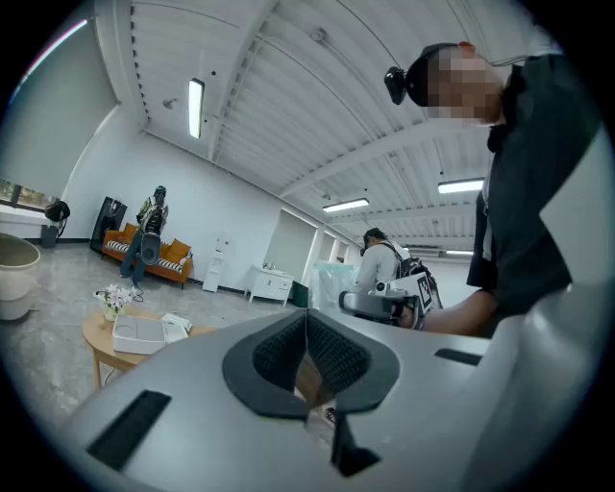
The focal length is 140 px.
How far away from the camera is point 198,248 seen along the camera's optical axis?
2.842 meters

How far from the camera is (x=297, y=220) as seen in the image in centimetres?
457.1

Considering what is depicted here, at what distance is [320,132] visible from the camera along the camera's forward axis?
5.899 ft

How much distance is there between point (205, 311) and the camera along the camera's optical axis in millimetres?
1828

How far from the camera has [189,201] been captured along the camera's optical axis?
2696mm

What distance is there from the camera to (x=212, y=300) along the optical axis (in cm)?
236.1

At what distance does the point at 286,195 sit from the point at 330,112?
270.7cm

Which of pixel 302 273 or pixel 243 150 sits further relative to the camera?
pixel 302 273

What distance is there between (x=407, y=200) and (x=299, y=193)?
2650 millimetres

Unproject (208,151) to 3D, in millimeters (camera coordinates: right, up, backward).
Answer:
(-2275, 2111, -2684)

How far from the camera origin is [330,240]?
17.760 feet

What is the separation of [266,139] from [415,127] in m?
2.250

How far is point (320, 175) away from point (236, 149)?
6.079ft

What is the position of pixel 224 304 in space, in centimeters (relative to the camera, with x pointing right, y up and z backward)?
(-153.3, -119.4, -240.9)

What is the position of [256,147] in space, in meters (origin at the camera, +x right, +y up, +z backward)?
(-0.948, 1.813, -2.425)

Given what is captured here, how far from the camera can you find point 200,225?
286.4 cm

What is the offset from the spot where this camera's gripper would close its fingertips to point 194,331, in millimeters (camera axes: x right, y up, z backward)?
(-755, -554, -631)

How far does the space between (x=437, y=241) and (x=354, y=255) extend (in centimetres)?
292.9

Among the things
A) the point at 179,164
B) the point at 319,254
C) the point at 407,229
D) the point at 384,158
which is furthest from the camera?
the point at 319,254

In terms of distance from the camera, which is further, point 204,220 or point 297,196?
point 297,196

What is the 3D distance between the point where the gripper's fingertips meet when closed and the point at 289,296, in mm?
4267

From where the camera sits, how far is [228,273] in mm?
3236

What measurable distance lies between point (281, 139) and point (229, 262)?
2.889 meters

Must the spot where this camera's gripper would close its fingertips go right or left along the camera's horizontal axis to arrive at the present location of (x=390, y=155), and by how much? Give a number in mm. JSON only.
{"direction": "right", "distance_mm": 1258}

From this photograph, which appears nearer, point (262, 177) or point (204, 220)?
point (204, 220)

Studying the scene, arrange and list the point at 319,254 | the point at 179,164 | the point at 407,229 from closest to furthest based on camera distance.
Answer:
the point at 179,164, the point at 407,229, the point at 319,254

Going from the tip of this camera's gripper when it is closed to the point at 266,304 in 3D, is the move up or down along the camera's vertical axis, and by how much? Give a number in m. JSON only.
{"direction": "down", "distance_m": 1.473}
